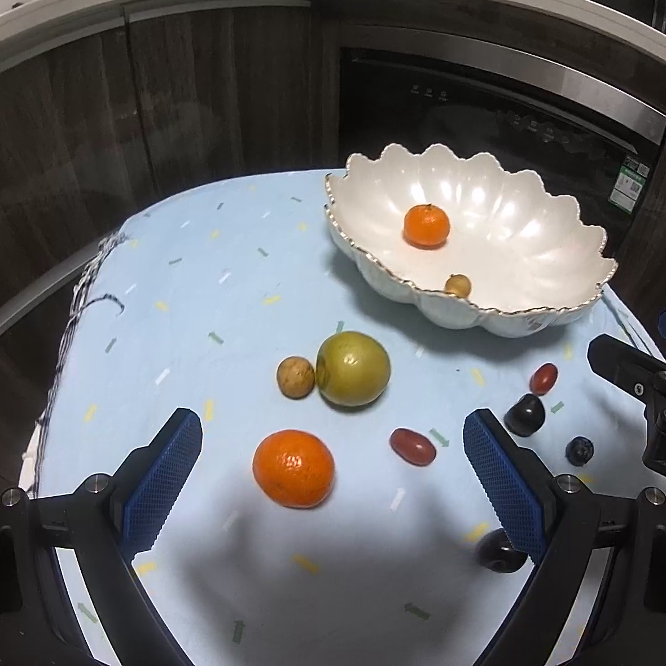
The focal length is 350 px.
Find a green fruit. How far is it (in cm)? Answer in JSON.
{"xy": [353, 364], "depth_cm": 19.8}
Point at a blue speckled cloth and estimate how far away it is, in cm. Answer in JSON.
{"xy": [224, 280], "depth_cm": 30.5}
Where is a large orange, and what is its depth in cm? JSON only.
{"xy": [290, 465], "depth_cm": 16.0}
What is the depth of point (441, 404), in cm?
22.3
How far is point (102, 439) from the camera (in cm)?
19.1
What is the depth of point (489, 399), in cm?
22.3
